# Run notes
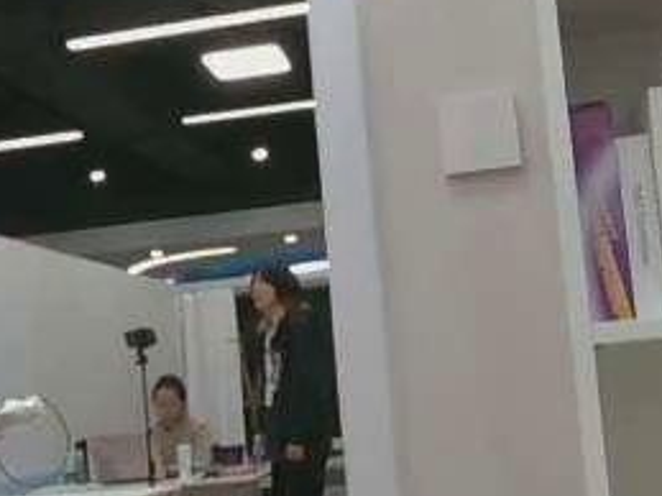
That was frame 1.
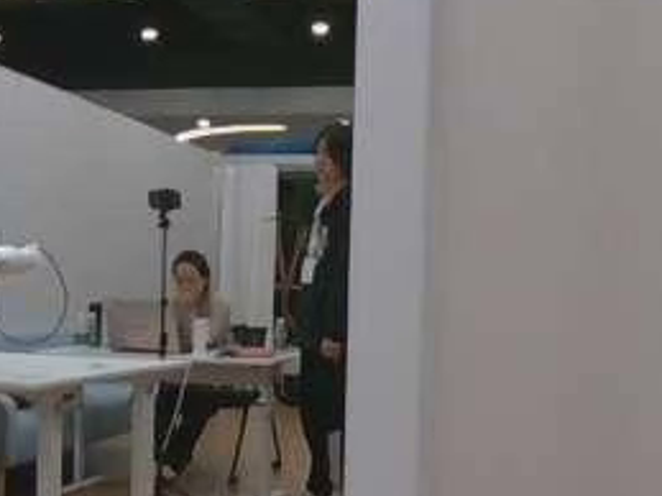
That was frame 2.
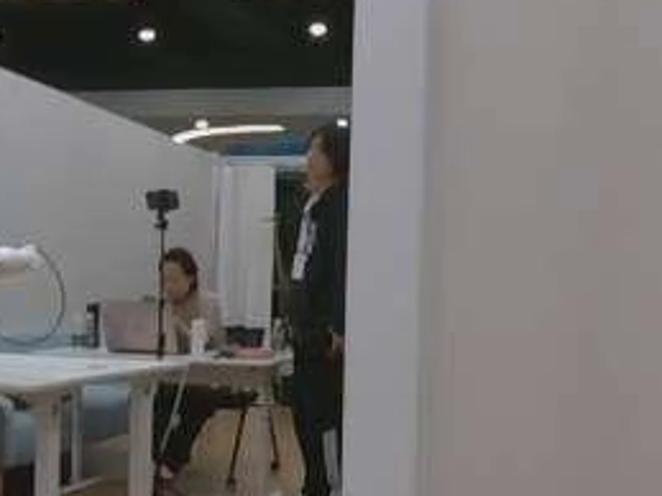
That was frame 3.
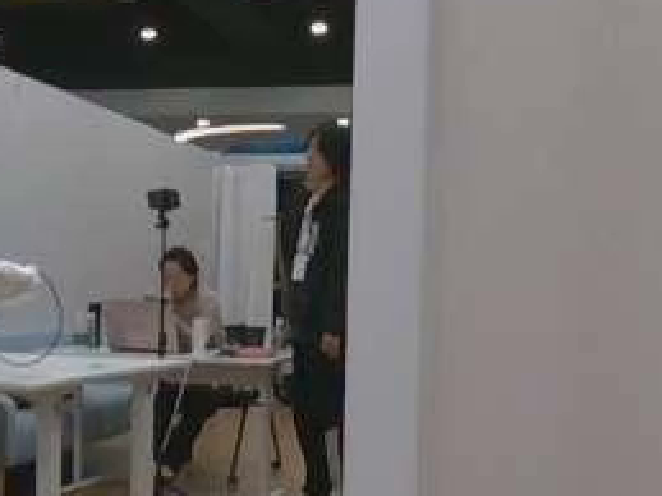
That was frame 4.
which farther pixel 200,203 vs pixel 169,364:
pixel 200,203
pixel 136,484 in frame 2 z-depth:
3.64 m
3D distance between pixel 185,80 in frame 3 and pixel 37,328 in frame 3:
2.55 m
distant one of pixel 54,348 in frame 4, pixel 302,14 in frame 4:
pixel 302,14 in frame 4
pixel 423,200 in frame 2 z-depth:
0.74 m
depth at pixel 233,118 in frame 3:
7.06 m
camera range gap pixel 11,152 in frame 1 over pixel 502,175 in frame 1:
6.67 m
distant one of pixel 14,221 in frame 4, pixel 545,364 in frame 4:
pixel 14,221 in frame 4
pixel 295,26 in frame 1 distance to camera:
6.83 m
